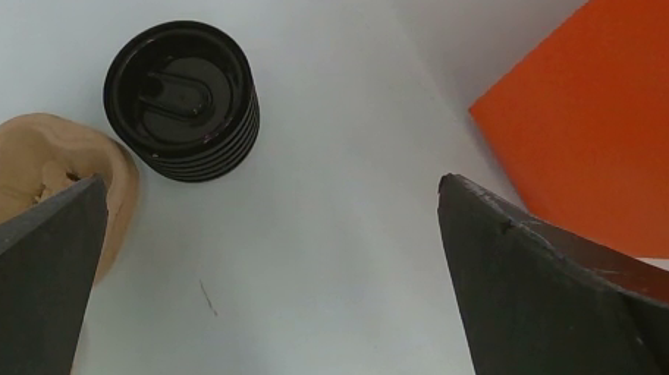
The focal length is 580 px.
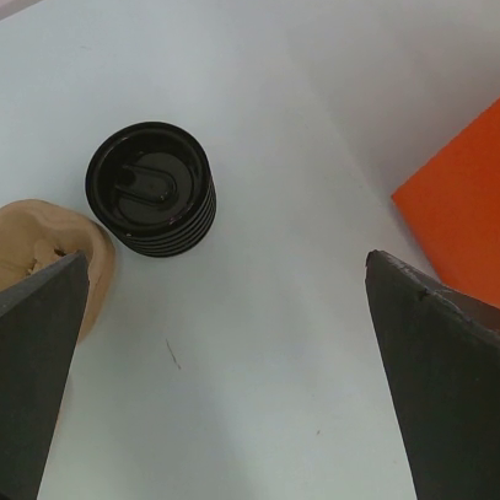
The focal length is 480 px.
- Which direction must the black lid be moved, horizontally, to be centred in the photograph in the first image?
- Right.
